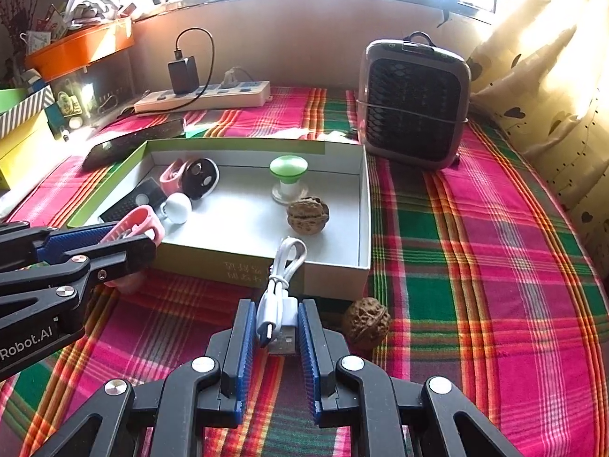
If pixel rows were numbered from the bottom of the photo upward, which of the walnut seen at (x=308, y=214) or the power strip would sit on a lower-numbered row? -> The walnut.
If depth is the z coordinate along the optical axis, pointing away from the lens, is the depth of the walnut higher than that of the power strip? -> No.
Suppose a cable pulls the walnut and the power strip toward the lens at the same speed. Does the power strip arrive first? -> No.
